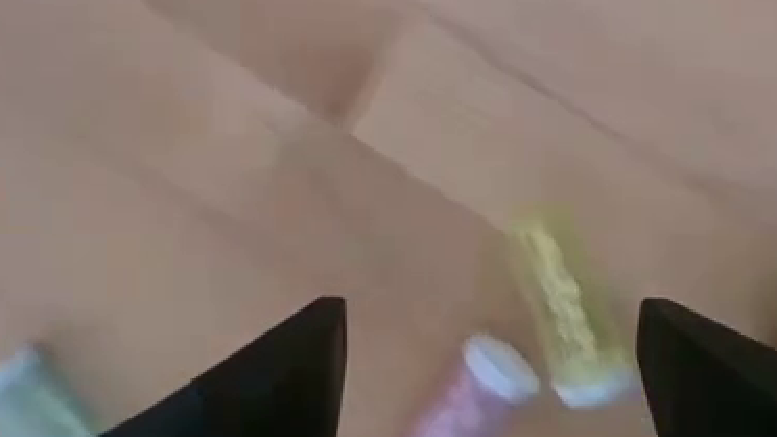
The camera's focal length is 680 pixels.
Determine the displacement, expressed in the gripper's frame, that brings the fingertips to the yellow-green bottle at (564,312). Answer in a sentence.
Measured from the fingertips in the end effector's frame, the yellow-green bottle at (564,312) lies 34 millimetres right, 61 millimetres down and 115 millimetres forward.

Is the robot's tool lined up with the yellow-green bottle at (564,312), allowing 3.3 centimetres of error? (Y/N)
N

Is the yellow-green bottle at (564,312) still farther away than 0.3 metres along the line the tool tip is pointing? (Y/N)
N

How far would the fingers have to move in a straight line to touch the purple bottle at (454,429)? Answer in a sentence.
Measured at the fingertips, my distance to the purple bottle at (454,429) is 149 millimetres.

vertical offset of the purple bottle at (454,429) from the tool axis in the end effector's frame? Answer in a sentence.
The gripper's vertical error to the purple bottle at (454,429), expressed in its own frame, is 105 millimetres down.

